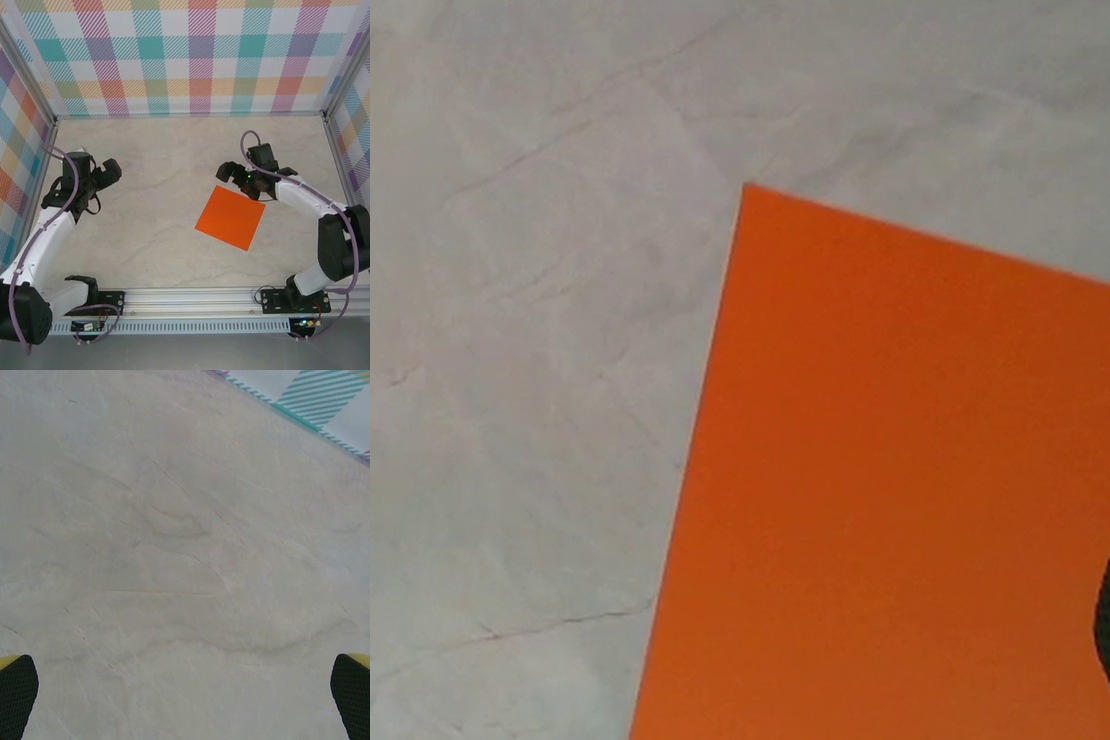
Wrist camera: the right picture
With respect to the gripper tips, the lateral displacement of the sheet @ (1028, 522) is 68 millimetres right.
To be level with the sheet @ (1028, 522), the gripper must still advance 58 millimetres.
